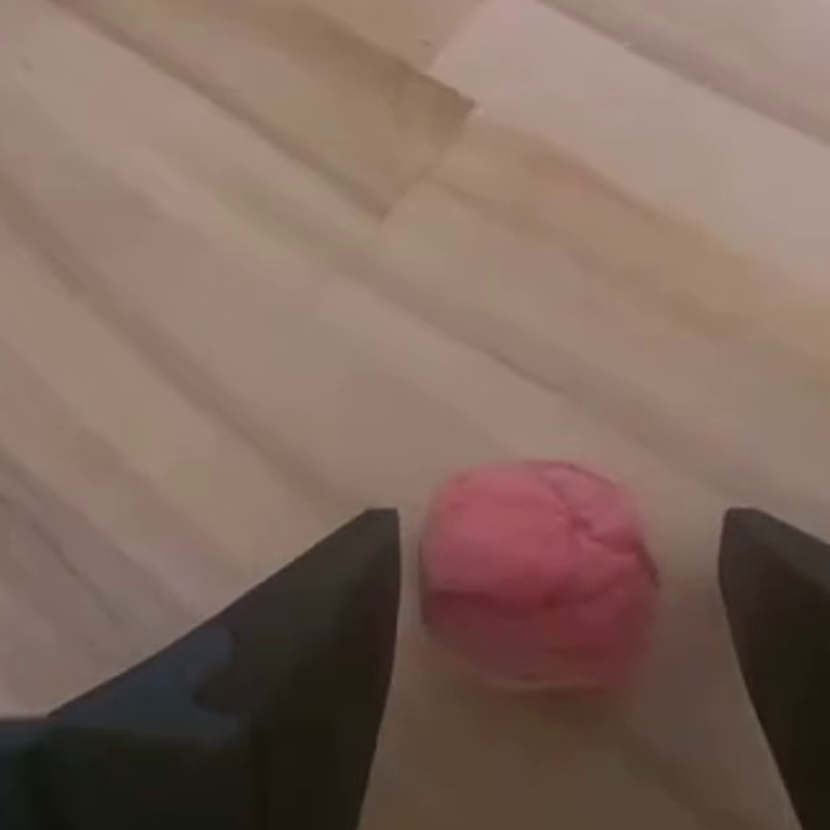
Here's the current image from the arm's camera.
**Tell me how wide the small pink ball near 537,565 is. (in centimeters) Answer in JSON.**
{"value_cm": 3.1}

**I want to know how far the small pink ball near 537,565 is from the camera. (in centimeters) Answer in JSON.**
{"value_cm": 10.5}

